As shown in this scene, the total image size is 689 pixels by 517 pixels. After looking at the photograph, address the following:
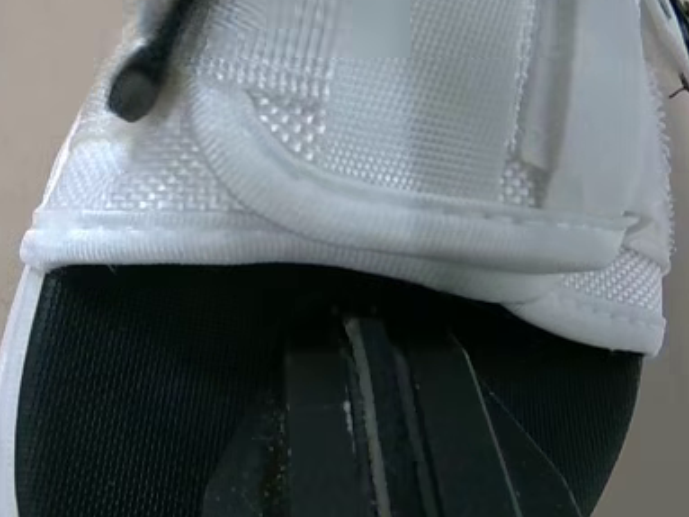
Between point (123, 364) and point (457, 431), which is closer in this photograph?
point (457, 431)

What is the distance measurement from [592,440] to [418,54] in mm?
62

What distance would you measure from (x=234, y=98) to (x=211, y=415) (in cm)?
3.9

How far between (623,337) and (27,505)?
82 millimetres

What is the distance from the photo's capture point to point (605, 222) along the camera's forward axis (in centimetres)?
9.3

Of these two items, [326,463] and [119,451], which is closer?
[326,463]

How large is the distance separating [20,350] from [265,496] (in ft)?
0.13

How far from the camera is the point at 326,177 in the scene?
0.08 metres

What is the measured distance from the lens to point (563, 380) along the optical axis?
0.10m

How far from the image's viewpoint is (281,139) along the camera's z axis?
7.7cm

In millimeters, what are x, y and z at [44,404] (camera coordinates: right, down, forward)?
(-36, 17, 81)

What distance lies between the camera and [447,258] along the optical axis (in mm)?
84

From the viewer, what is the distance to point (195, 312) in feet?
0.29

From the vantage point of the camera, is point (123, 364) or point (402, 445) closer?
point (402, 445)

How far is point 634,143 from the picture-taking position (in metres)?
0.10

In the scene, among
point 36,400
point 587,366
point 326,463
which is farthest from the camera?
point 587,366

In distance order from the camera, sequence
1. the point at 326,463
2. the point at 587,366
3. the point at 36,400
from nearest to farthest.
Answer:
the point at 326,463, the point at 36,400, the point at 587,366

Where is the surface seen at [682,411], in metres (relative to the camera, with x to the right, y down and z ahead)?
(0.066, 0.030, 0.142)

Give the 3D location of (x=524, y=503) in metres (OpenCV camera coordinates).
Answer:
(0.015, 0.021, 0.061)

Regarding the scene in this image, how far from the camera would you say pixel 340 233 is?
0.258 ft

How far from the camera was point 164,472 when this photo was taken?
0.277 ft
